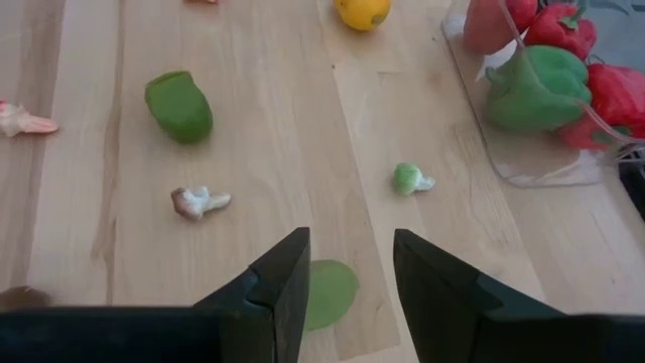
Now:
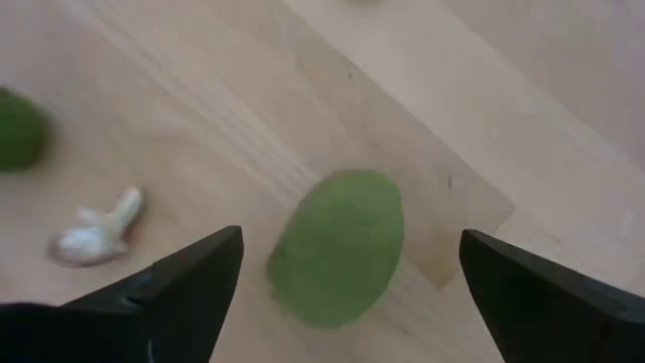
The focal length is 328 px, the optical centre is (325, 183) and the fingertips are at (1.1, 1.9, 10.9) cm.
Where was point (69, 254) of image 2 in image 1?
[182, 202]
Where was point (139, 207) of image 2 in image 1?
[224, 204]
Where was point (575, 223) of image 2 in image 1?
out of view
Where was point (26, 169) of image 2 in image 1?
[186, 145]
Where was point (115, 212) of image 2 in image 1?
[213, 198]
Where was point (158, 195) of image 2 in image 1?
[235, 206]
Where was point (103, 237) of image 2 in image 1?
[202, 206]
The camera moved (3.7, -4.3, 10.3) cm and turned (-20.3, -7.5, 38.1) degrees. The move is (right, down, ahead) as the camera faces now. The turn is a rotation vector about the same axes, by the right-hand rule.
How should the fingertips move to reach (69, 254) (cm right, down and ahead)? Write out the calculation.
In image 1: (182, 202)
Lens distortion: small
Corrected for the turn = (182, 202) rotated by (20.3, 7.5, -38.1) degrees = (232, 162)
Parallax in x = 232 - 69 = 163 px
Pixels from centre = 232 - 325 = -93 px
Depth = (focal length * move right - pixels from centre * move ahead) / parallax = (328 * 3.7 - (-93) * 10.3) / 163 = (1213.6 - (-957.9)) / 163 = 2171.5 / 163 = 13.3 cm
Right of the camera: about -10.6 cm
Down from the camera: about 2.9 cm
Offset = (right, down, depth) - fingertips = (-10.6, 2.9, 13.3) - (1.1, 1.9, 10.9) = (-11.7, 1.0, 2.4) cm
If I closed now, would that point be between the fingertips? no
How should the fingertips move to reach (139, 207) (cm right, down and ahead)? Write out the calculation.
In image 1: (224, 204)
Lens distortion: small
Corrected for the turn = (224, 204) rotated by (20.3, 7.5, -38.1) degrees = (263, 139)
Parallax in x = 263 - 139 = 124 px
Pixels from centre = 263 - 325 = -62 px
Depth = (focal length * move right - pixels from centre * move ahead) / parallax = (328 * 3.7 - (-62) * 10.3) / 124 = (1213.6 - (-638.6)) / 124 = 1852.2 / 124 = 14.9 cm
Right of the camera = (x - centre x) * depth / focal length = (139 - 325) * 14.9 / 328 = -8.4 cm
Down from the camera = (y - centre y) * depth / focal length = (207 - 183) * 14.9 / 328 = 1.1 cm
Offset = (right, down, depth) - fingertips = (-8.4, 1.1, 14.9) - (1.1, 1.9, 10.9) = (-9.5, -0.8, 4.0) cm
If I closed now, would that point be between the fingertips? no
